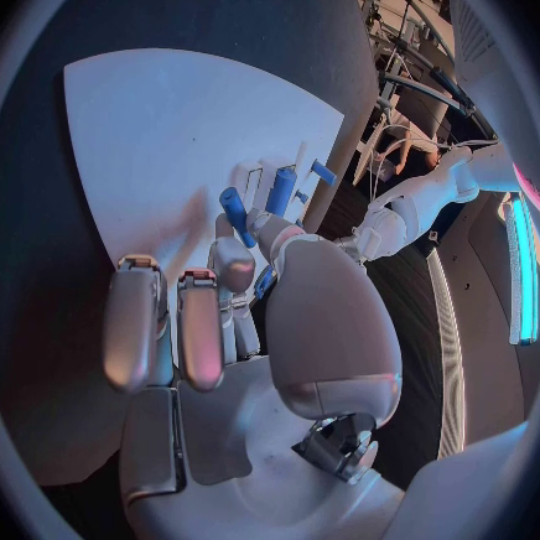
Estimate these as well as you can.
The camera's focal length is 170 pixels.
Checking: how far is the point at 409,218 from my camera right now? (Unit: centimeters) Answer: 28.7 cm
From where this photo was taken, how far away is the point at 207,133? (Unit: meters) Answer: 0.087 m
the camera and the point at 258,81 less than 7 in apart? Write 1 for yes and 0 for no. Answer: 1
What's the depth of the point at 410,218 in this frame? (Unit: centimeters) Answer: 28.6 cm
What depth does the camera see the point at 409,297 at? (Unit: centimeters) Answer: 144.8 cm
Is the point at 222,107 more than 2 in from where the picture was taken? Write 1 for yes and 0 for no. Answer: 1
